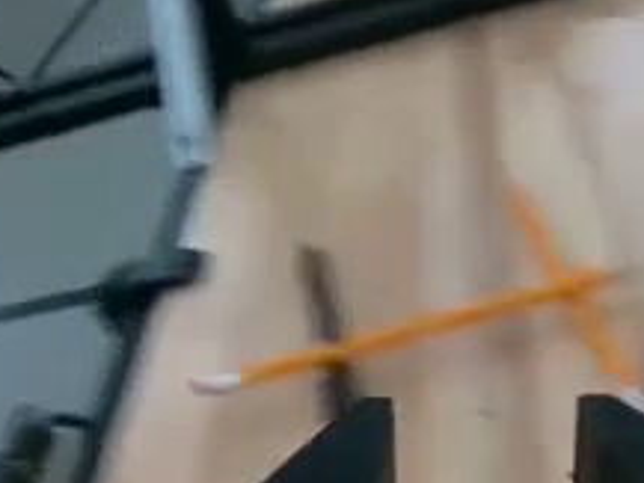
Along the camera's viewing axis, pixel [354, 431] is 9.4 cm out.
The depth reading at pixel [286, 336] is 43.9 cm.
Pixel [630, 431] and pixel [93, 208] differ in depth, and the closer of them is pixel [630, 431].
